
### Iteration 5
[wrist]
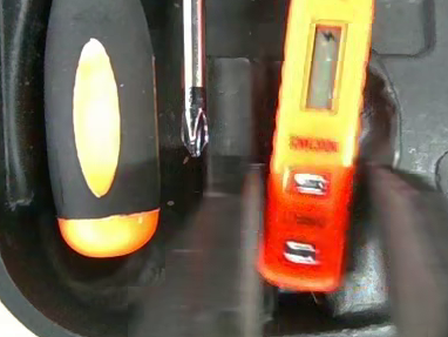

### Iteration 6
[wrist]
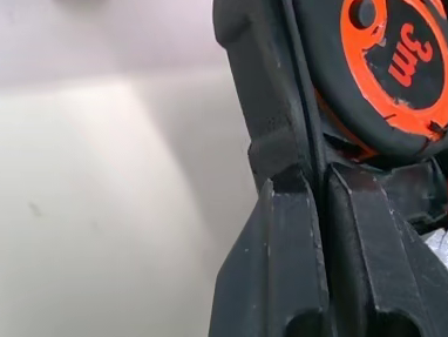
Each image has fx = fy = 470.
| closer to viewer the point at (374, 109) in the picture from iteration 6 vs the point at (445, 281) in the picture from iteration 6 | the point at (445, 281) in the picture from iteration 6 |
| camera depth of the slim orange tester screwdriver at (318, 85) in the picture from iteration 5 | 4 inches |
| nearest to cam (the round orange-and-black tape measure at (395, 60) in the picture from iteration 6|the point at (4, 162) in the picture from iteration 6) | the round orange-and-black tape measure at (395, 60) in the picture from iteration 6 |
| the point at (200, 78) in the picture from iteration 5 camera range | 4 inches |
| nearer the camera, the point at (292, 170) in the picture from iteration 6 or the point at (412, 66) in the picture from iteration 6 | the point at (292, 170) in the picture from iteration 6 |
